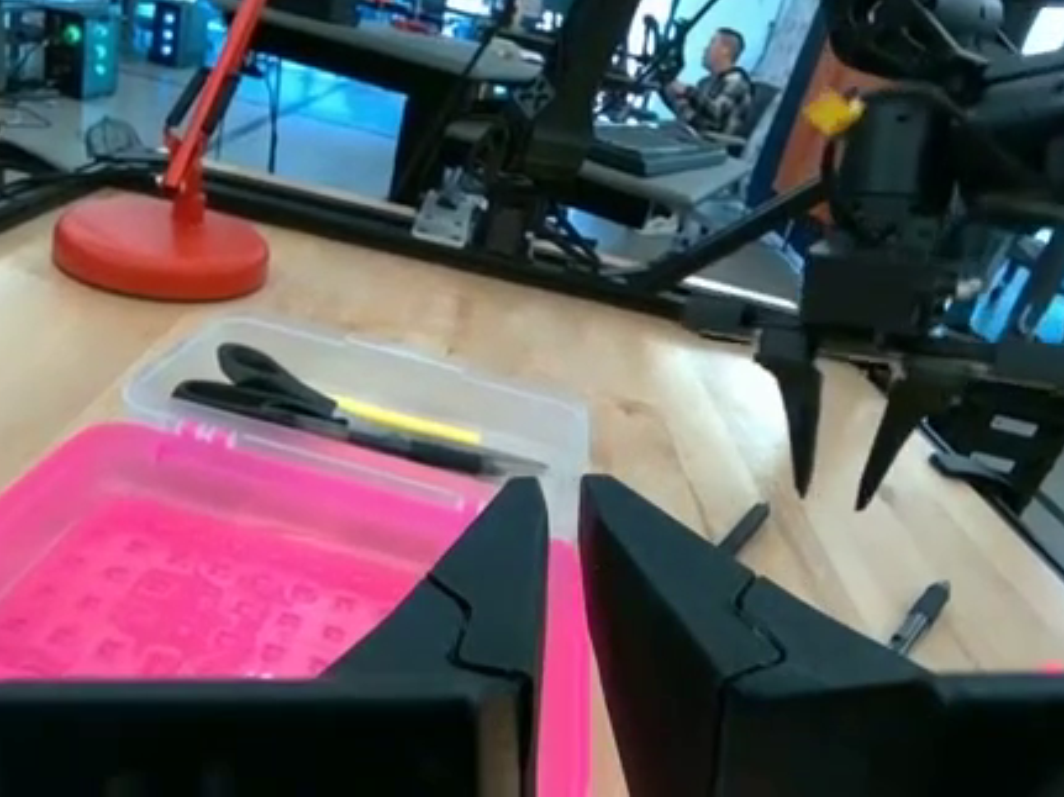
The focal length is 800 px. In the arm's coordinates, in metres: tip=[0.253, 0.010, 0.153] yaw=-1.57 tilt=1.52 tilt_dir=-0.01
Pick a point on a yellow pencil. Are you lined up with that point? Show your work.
Yellow pencil: pixel (413, 425)
Spot straight below the gripper: below the image
Offset right in the image ≈ -0.013 m
Offset up in the image ≈ 0.302 m
Image right, in the arm's axes = (cos(yaw), sin(yaw)) = (cos(-1.57), sin(-1.57)) = (0.001, -1.000)
Image up, in the arm's axes = (-sin(yaw), cos(yaw)) = (1.000, 0.001)
Move = offset right · image right + offset up · image up = -0.013 · (0.001, -1.000) + 0.302 · (1.000, 0.001) = (0.302, 0.013) m
Target = tip + move = (0.253, 0.010) + (0.302, 0.013) = (0.555, 0.023) m
Distance to move = √(0.302² + 0.013²) = 0.302 m
Lined up (within 0.02 m)? 0.302 ≥ 0.02, so no
